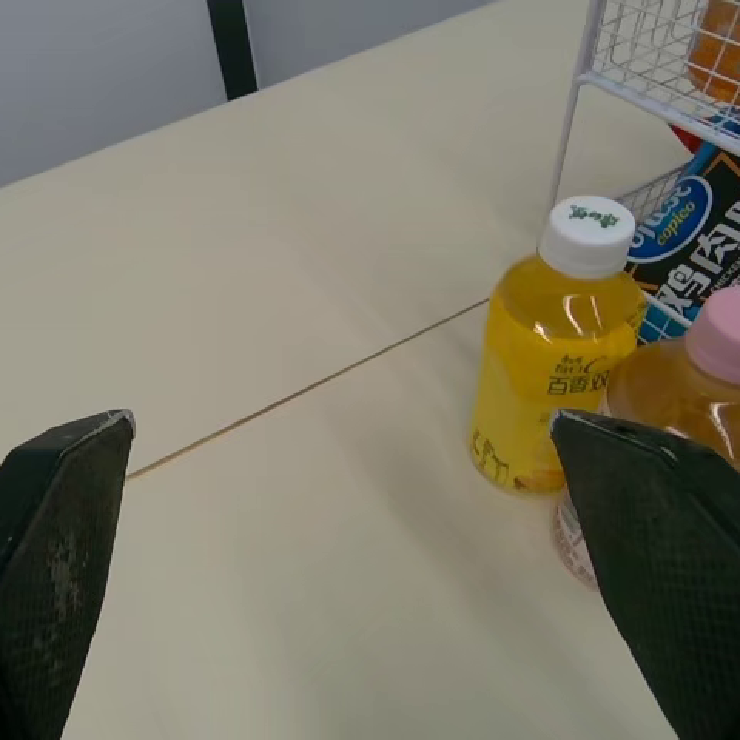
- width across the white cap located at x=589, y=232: 0.028m
